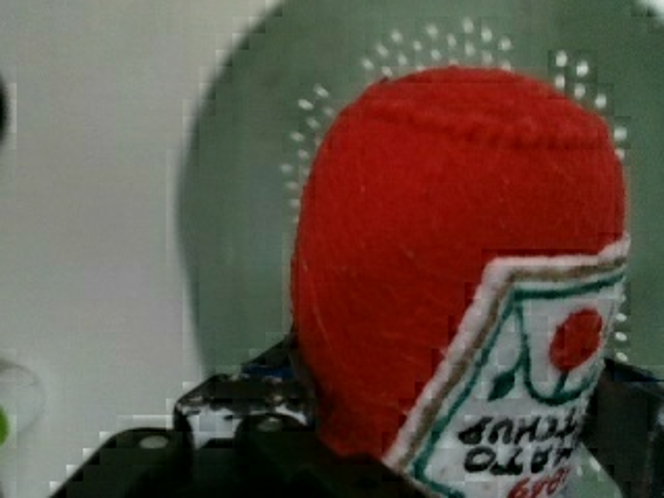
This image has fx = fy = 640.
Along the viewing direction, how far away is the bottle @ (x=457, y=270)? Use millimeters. 117
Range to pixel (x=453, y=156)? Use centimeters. 11.4
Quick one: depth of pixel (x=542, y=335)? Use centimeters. 12.2
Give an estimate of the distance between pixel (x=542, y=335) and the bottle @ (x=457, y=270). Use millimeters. 21
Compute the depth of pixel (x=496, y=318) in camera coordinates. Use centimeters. 11.9
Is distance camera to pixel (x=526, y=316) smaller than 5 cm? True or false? False.
